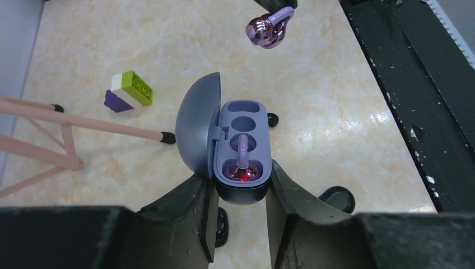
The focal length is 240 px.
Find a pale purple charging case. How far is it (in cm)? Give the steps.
Position in the image: (210, 127)
Endpoints: (184, 97), (269, 176)
Size in pixels = √((269 - 184)² + (176 - 97)²) = 116 px
True size ≈ 5.4 cm
Depth = focal length · true size / size in pixels = 240 · 5.4 / 116 = 11.2 cm
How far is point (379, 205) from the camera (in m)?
0.307
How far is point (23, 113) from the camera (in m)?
0.261
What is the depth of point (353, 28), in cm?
41.2
